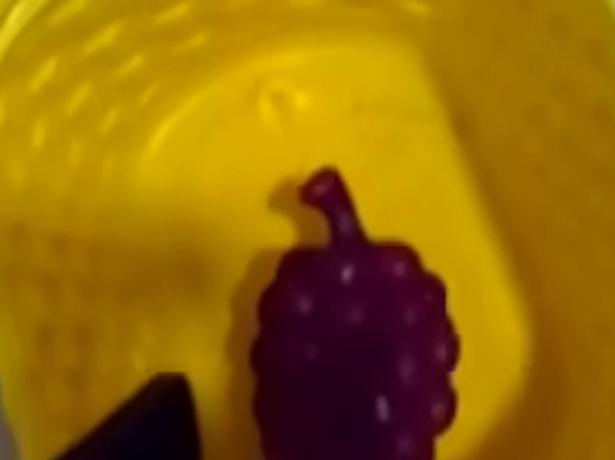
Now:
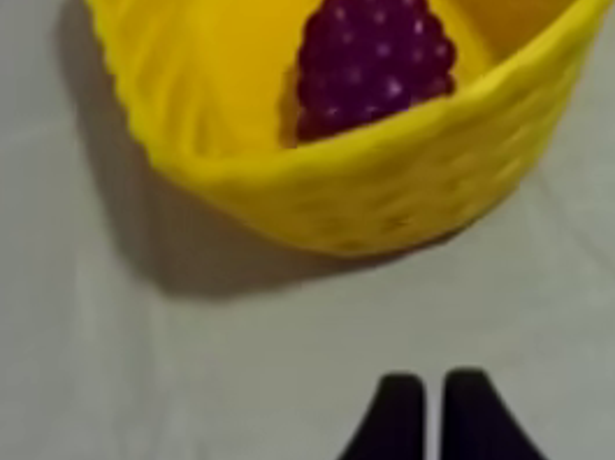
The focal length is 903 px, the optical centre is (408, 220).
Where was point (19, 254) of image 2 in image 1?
out of view
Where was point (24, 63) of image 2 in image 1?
out of view
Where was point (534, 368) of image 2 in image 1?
out of view
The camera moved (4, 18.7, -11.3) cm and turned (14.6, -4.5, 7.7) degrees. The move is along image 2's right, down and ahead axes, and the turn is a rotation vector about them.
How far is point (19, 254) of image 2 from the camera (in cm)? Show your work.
Match in image 1: out of view, so can't triangulate
Depth ≈ 40.8 cm
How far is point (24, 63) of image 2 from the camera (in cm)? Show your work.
Match in image 1: out of view, so can't triangulate
Depth ≈ 46.1 cm
